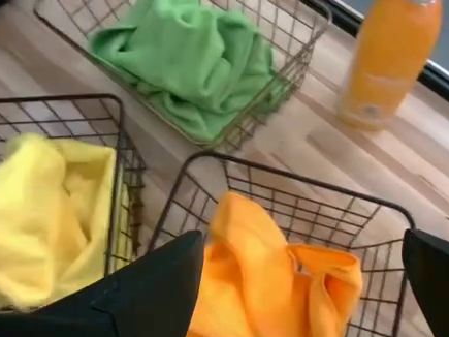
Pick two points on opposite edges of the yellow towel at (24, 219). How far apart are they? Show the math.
Physical span ≈ 17.1 cm
Edge pixels: (14, 305), (34, 134)
Span in the image = √((34 − 14)² + (305 − 134)²) = 172 px
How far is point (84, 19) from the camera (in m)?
0.533
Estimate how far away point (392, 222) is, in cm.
43.0
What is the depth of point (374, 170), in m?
0.452
